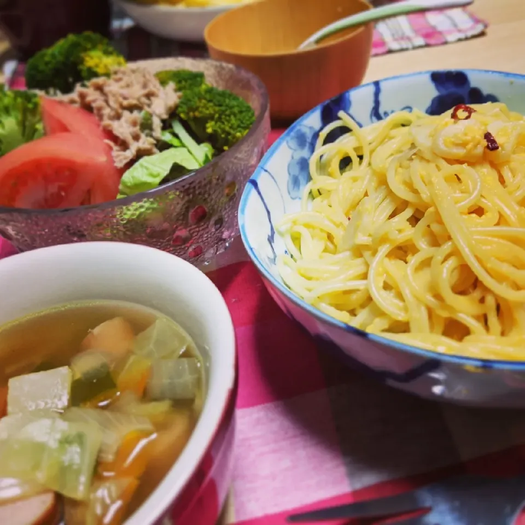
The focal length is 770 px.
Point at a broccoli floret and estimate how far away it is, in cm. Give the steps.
Position in the image: (72, 62)
Endpoints: (25, 76), (116, 50)
Size in the image = √((116 - 25)² + (76 - 50)²) = 95 px
Real size ≈ 5.6 cm
Distance = focal length · real size / size in the image = 770 · 5.6 / 95 = 45.4 cm
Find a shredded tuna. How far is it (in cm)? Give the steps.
Position in the image: (127, 109)
Endpoints: (89, 81), (160, 133)
Size in the image = √((160 - 89)² + (133 - 81)²) = 88 px
Real size ≈ 4.5 cm
Distance = focal length · real size / size in the image = 770 · 4.5 / 88 = 39.4 cm
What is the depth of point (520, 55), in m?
0.49
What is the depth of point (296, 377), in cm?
31.7
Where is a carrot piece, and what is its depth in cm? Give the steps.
Position in the image: (129, 456)
Endpoints: (103, 477), (156, 434)
Size in the image = √((156 - 103)² + (477 - 434)²) = 68 px
Real size ≈ 2.3 cm
Distance = focal length · real size / size in the image = 770 · 2.3 / 68 = 26.0 cm
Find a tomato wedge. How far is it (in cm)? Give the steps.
Position in the image: (85, 128)
Endpoints: (47, 97), (117, 193)
Size in the image = √((117 - 47)² + (193 - 97)²) = 119 px
Real size ≈ 5.9 cm
Distance = focal length · real size / size in the image = 770 · 5.9 / 119 = 38.2 cm
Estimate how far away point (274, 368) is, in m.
0.32
